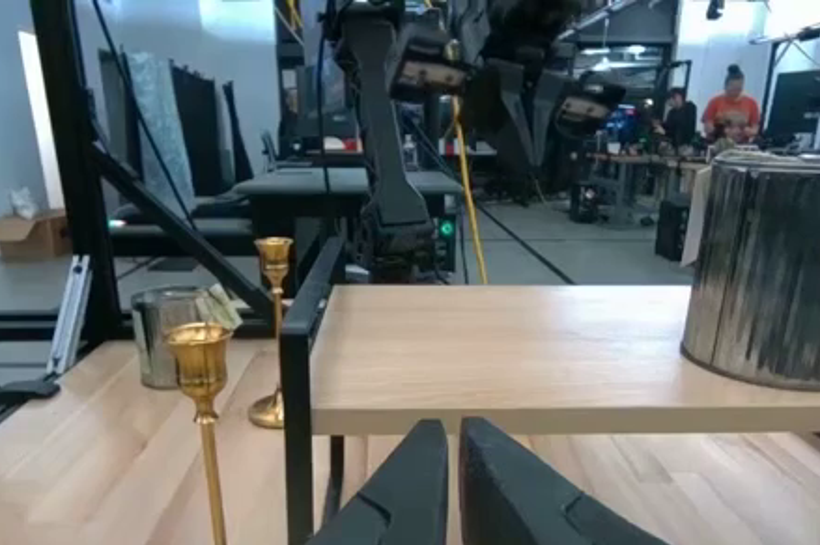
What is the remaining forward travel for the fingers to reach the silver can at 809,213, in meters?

I'd say 0.139 m.

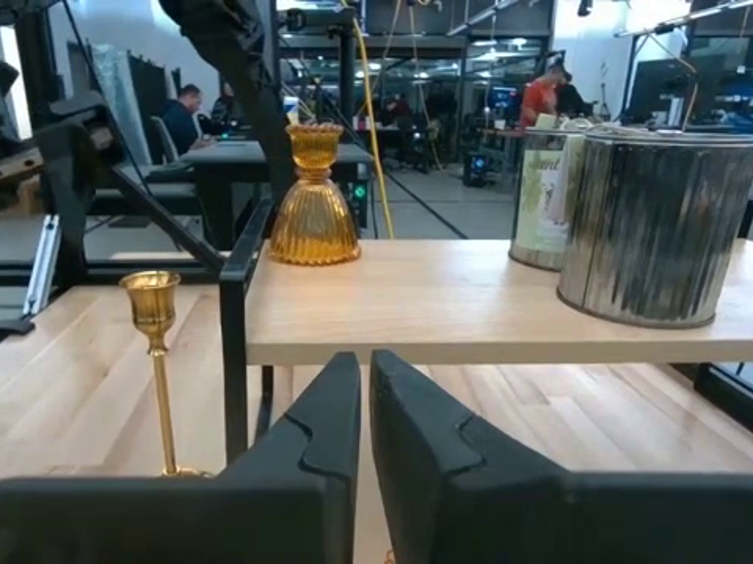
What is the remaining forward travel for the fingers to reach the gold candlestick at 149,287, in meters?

I'd say 0.161 m.

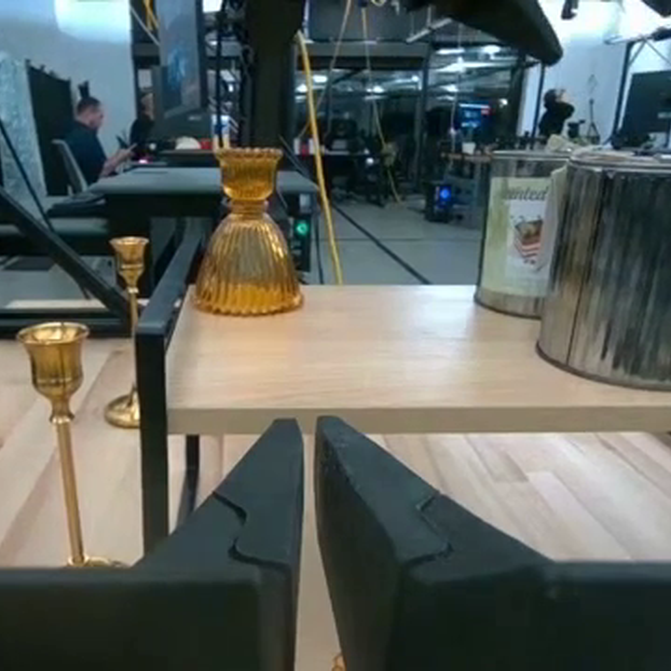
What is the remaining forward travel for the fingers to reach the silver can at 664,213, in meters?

I'd say 0.139 m.

